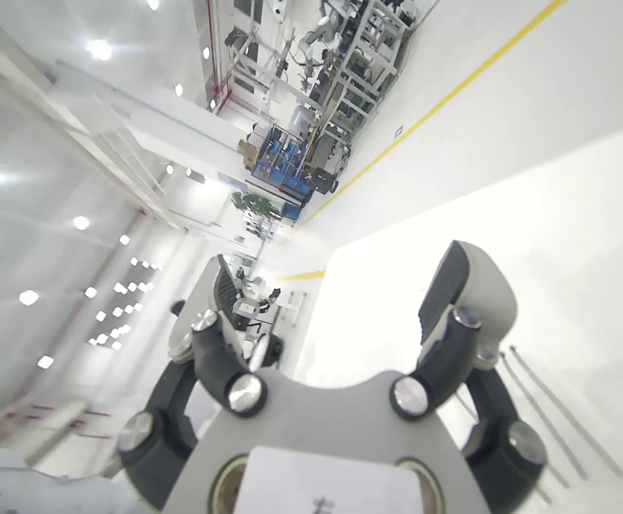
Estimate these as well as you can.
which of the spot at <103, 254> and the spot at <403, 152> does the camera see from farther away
the spot at <103, 254>
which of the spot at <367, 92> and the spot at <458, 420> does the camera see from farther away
the spot at <367, 92>
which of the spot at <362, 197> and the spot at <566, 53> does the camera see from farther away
the spot at <362, 197>
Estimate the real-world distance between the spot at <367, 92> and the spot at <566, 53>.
9.9 feet
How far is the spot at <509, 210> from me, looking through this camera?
1.0 feet
